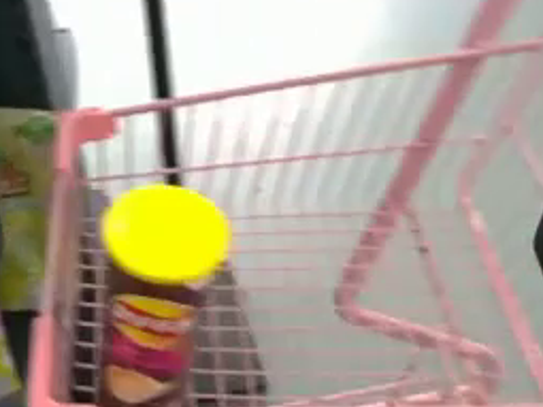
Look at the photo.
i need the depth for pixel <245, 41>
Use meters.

It's 2.056 meters away.

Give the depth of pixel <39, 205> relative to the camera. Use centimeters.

I'd say 65.5 centimeters.

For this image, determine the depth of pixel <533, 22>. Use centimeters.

225.9 centimeters or so.

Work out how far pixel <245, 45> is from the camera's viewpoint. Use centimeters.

Pixel <245, 45> sits about 203.9 centimeters away.

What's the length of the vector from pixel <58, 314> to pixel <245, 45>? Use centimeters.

That's roughly 166.0 centimeters.

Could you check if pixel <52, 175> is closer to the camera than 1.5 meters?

Yes.

